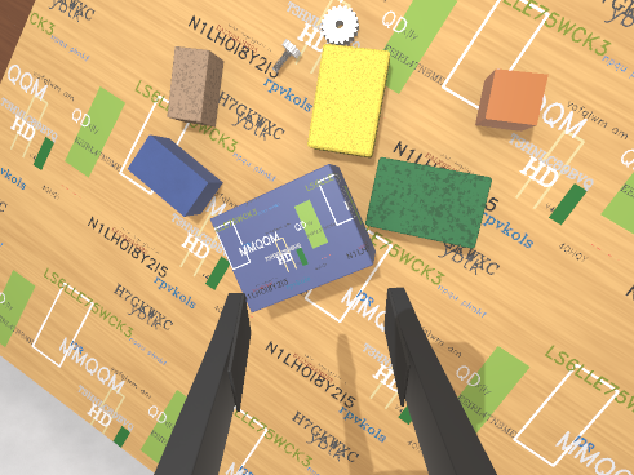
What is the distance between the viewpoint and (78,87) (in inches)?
17.41

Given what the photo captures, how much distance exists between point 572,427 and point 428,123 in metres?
0.325

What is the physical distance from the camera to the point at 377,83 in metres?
0.359

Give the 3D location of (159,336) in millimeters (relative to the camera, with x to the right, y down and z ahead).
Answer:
(-182, 112, 467)

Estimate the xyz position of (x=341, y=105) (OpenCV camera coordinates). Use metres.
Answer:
(0.021, -0.122, 0.366)

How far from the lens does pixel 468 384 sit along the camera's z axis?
0.415m

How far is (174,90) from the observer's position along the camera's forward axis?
386 millimetres

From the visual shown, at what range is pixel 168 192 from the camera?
15.79 inches

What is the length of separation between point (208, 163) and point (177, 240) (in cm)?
9.3

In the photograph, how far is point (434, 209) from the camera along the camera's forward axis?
359 millimetres

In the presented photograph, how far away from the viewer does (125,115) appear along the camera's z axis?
0.437 meters

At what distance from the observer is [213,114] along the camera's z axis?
411 mm
